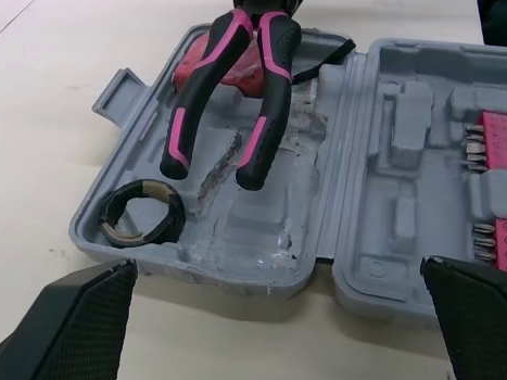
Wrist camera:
Query: Which half of a mirrored copy of this photo contains the black tape roll, right or left?
Result: right
Query: For someone standing behind the camera and looking the same way, is the black tape roll to their right or left?
Result: left
